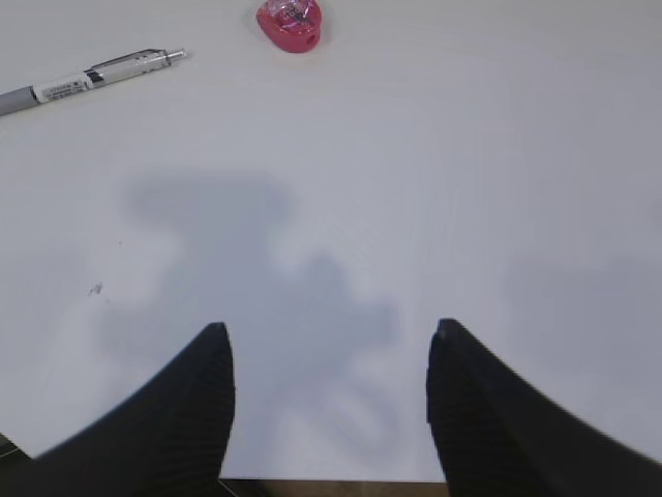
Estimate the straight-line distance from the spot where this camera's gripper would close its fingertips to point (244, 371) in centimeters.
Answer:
18.1

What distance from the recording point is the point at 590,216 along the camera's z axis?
32.6cm

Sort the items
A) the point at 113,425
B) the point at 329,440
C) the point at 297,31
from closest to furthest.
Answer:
the point at 113,425 → the point at 329,440 → the point at 297,31

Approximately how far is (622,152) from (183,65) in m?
0.297

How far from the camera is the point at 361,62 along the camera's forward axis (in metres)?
0.347

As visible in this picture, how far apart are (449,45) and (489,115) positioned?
59mm

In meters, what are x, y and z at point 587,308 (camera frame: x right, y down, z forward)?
(0.153, 0.048, 0.309)

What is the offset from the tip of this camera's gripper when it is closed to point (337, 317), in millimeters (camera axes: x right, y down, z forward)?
(4, 26, 177)

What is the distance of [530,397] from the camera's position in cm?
8.4

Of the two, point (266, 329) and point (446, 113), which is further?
point (446, 113)

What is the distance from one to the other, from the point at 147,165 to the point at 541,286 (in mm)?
254

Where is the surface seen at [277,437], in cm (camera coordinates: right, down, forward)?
(-3.0, 11.4, 27.8)

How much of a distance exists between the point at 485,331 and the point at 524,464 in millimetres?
244

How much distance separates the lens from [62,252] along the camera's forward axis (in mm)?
299

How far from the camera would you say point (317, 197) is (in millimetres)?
318

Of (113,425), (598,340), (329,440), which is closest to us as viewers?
(113,425)

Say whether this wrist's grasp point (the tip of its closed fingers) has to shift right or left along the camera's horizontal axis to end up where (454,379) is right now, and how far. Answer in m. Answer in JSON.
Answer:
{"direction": "right", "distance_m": 0.025}

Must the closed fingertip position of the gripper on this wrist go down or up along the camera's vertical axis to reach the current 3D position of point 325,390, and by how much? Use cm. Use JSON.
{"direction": "down", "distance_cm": 6.6}

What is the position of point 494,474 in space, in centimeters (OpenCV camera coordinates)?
(2.5, 3.8, 7.9)

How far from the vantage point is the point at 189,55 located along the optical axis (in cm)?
34.1

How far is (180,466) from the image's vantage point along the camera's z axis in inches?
3.19

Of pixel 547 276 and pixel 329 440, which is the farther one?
pixel 547 276

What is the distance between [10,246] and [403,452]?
253 millimetres

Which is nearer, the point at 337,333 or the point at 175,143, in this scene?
the point at 337,333

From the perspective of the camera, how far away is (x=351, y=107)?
337mm

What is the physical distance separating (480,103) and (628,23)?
13.4 cm

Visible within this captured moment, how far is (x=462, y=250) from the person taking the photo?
314 millimetres
